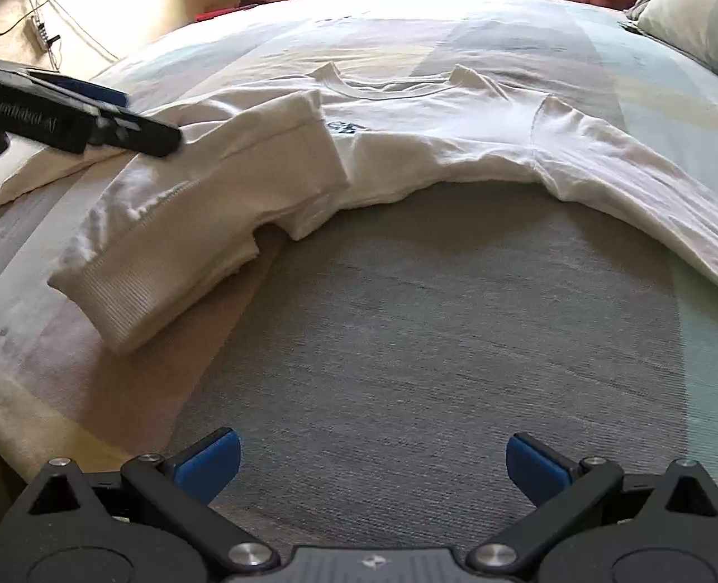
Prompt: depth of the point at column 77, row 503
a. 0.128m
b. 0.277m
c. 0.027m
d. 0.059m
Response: d

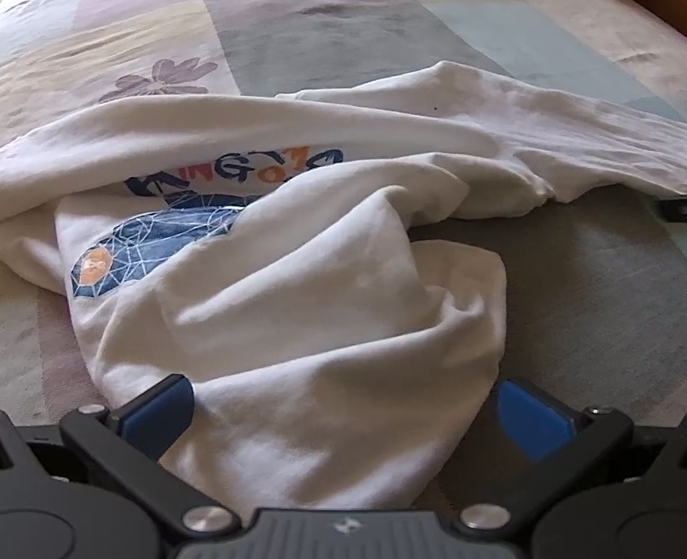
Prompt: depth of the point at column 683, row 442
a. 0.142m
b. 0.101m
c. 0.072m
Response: c

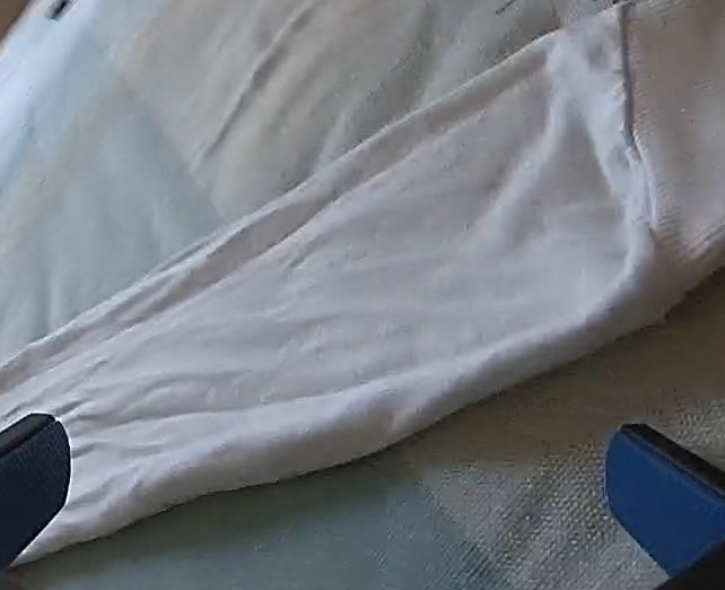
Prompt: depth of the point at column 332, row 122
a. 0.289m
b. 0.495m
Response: a

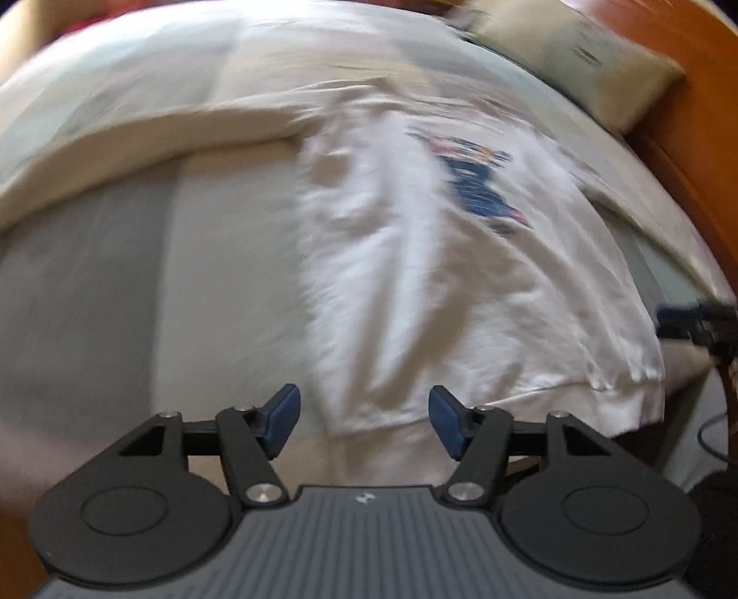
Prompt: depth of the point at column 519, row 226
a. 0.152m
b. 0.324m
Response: b

